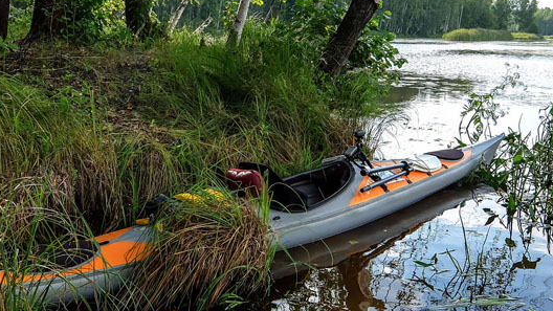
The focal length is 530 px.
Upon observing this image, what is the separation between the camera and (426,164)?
19.0 ft

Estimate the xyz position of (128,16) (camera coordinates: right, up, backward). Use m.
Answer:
(-2.16, 2.03, -7.55)

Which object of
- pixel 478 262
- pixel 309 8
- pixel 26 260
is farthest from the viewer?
pixel 309 8

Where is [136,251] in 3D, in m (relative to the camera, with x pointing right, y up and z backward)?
(-0.92, -0.64, -3.44)

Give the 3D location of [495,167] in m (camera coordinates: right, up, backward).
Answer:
(2.42, -0.13, -6.17)

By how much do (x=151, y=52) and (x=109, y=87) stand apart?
4.18 ft

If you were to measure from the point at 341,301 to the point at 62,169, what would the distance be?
2.19m

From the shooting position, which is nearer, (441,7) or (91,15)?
(91,15)

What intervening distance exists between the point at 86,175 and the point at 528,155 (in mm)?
4525

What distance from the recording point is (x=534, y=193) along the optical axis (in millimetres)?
5640

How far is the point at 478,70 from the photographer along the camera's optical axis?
16.3 metres

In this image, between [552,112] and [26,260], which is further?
[552,112]

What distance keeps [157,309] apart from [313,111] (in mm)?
3154

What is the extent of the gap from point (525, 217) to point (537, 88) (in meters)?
8.15

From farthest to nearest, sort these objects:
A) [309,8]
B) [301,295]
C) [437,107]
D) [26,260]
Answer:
[437,107], [309,8], [301,295], [26,260]

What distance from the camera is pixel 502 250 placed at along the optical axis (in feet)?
15.5

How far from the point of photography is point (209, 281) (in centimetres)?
346

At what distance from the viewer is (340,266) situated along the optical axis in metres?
4.30

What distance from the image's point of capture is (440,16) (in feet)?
148

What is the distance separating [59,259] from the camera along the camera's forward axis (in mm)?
3141

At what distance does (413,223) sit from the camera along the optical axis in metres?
5.34

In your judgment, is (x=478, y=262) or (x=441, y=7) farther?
(x=441, y=7)

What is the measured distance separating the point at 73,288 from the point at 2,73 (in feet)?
9.95
